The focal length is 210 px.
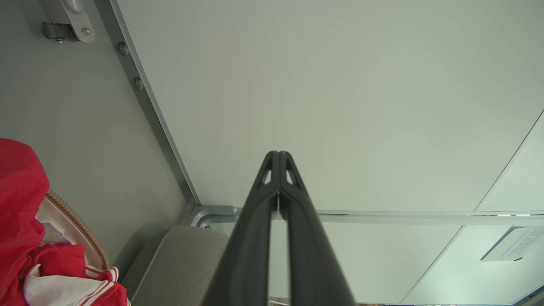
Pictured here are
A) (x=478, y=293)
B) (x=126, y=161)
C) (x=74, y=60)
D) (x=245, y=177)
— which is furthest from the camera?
(x=478, y=293)

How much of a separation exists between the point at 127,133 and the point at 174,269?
0.414 meters

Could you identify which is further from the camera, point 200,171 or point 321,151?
point 200,171

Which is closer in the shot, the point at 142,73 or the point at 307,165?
the point at 142,73

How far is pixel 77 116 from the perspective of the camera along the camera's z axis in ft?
1.539

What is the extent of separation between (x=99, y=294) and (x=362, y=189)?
2.555 ft

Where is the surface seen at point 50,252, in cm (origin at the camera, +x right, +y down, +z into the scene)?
(-34.0, 16.4, 29.3)

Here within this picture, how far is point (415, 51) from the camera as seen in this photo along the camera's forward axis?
477 mm

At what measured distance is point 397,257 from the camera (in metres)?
1.009

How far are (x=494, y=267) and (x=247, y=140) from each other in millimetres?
1420

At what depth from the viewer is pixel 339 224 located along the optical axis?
2.954ft

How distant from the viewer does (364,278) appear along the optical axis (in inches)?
46.33

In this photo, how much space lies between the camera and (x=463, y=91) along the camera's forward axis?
51.6 cm

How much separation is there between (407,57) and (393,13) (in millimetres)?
108

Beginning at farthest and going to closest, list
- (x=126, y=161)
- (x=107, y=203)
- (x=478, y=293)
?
(x=478, y=293)
(x=126, y=161)
(x=107, y=203)

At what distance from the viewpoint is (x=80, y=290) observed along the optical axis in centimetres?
30.0

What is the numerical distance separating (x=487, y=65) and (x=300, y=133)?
0.490 m

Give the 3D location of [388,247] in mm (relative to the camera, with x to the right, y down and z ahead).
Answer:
(547, 484, 966)

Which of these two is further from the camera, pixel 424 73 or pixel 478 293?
pixel 478 293

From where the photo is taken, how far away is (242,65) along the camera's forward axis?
547 mm

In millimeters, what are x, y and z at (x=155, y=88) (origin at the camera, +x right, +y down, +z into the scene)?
(-349, -171, 609)

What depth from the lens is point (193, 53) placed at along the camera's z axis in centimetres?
53.8

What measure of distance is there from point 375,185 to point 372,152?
0.535 feet
